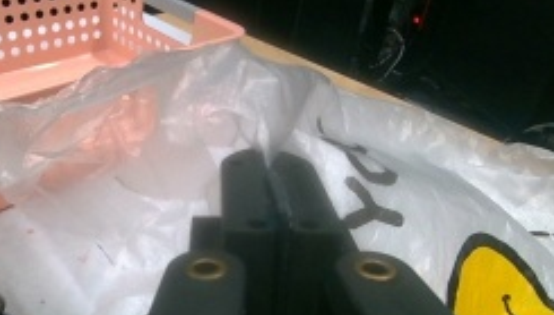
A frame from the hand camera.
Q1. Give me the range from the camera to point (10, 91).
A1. 43 centimetres from the camera.

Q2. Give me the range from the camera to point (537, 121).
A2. 165 centimetres from the camera.

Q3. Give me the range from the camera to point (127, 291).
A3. 27 centimetres from the camera.

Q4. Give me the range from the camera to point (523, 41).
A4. 167 centimetres from the camera.

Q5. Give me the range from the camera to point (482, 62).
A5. 181 centimetres from the camera.

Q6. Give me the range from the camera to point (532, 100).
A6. 166 centimetres from the camera.

